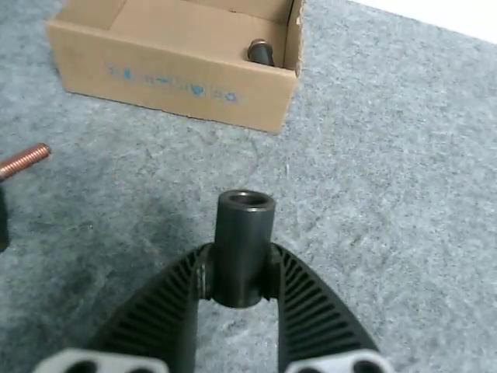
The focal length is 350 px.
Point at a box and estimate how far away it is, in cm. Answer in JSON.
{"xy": [179, 78], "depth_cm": 21.9}
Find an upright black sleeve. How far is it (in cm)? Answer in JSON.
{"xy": [245, 234], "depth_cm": 11.5}
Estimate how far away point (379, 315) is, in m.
0.187
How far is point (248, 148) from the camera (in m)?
0.239
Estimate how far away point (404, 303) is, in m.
0.194
